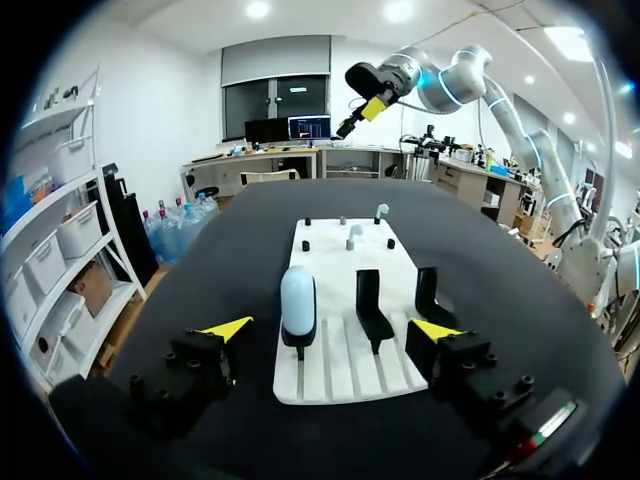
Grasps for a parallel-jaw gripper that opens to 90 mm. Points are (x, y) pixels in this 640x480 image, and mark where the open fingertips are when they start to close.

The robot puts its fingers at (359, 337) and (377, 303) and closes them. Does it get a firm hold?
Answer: No

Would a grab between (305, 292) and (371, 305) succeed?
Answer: No

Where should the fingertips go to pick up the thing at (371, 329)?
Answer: [[344, 321], [393, 316]]

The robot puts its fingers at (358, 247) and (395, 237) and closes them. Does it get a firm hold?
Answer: No

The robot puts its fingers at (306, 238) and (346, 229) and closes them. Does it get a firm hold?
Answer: No

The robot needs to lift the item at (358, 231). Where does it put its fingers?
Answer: [[333, 248], [372, 237]]

